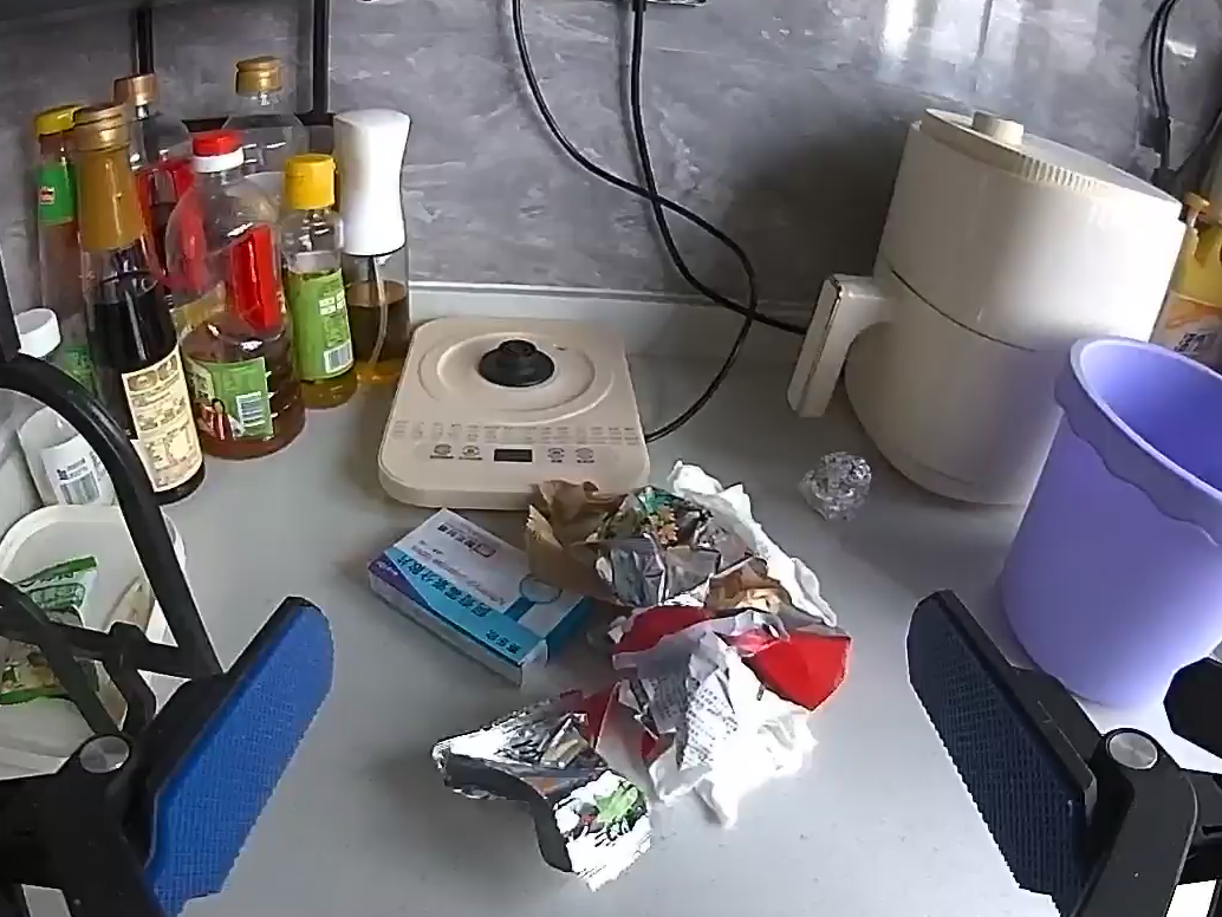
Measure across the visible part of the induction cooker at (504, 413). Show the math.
Actual size ~ 17.3 cm
Endpoints: (389, 413), (638, 413)
Size in pixels = 638 - 389 = 249 px
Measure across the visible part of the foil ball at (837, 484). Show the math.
Actual size ~ 4.9 cm
Endpoints: (812, 510), (865, 457)
Size in pixels = sqrt((865 - 812)**2 + (510 - 457)**2) = 75 px
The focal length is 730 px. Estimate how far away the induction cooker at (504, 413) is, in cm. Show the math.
Distance from the camera = focal length * actual size / size in pixels = 730 * 17.3 / 249 = 50.7 cm
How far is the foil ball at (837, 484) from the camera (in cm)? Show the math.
Distance from the camera = focal length * actual size / size in pixels = 730 * 4.9 / 75 = 47.7 cm
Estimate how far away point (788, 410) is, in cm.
58.7
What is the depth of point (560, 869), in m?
0.236
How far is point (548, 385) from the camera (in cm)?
52.6
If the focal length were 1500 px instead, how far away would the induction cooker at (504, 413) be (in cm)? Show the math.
Distance from the camera = focal length * actual size / size in pixels = 1500 * 17.3 / 249 = 104.2 cm
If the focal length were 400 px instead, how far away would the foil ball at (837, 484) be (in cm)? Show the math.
Distance from the camera = focal length * actual size / size in pixels = 400 * 4.9 / 75 = 26.1 cm
